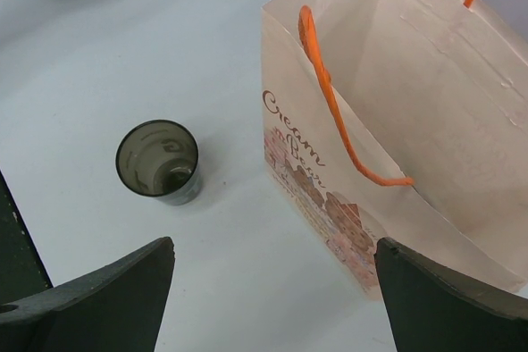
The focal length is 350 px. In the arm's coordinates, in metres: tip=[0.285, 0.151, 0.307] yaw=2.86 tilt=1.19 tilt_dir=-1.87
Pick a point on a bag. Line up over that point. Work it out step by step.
Bag: at (424, 145)
Spot straight below the gripper: (270, 290)
Error right in the picture ≈ 0.154 m
Error up in the picture ≈ 0.131 m
Picture right, in the arm's axes = (cos(yaw), sin(yaw)) = (cos(2.86), sin(2.86)) = (-0.961, 0.278)
Picture up, in the arm's axes = (-sin(yaw), cos(yaw)) = (-0.278, -0.961)
Move = error right × picture right + error up × picture up = 0.154 × (-0.961, 0.278) + 0.131 × (-0.278, -0.961) = (-0.184, -0.083) m
New position = tip + move = (0.285, 0.151) + (-0.184, -0.083) = (0.101, 0.068) m
Distance to move = √((-0.184)² + (-0.083)²) = 0.202 m
Lined up before moving (within 0.02 m)? 0.202 ≥ 0.02, so no
